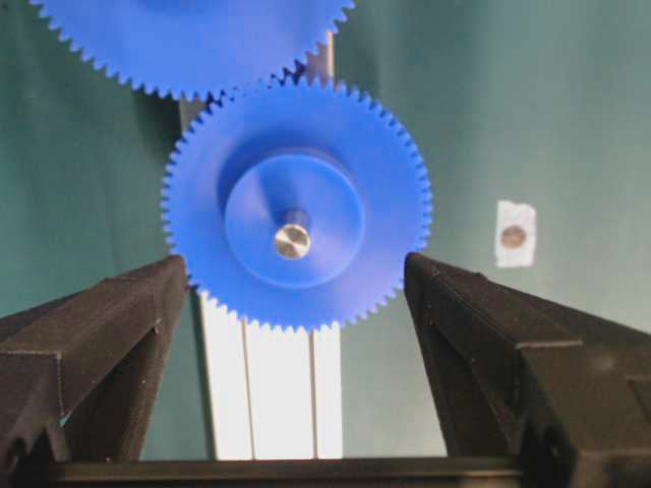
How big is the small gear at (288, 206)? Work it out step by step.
Real size ≈ 10.1 cm
Endpoints: (164, 228), (428, 182)
Apparent size = √((428 - 164)² + (228 - 182)²) = 268 px
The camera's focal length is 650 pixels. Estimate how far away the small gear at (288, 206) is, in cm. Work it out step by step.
Distance = focal length × real size / apparent size = 650 × 10.1 / 268 = 24.5 cm
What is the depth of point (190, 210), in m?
0.24
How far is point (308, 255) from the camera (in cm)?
23.7
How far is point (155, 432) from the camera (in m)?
0.34
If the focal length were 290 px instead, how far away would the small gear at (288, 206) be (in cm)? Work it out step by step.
Distance = focal length × real size / apparent size = 290 × 10.1 / 268 = 10.9 cm
